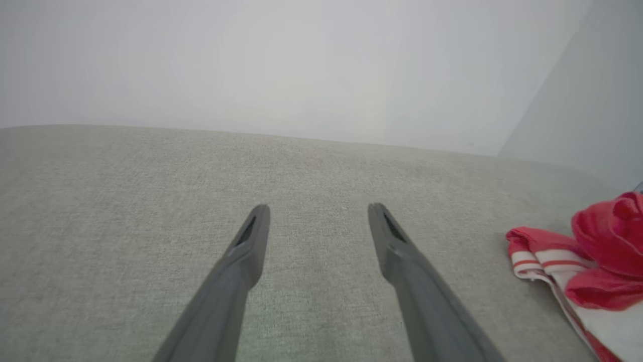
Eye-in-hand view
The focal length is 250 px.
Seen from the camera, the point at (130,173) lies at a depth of 0.228 m.
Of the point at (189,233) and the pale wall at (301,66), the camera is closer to the point at (189,233).
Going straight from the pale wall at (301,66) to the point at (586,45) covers 0.703 m.
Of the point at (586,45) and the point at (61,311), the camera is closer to the point at (61,311).
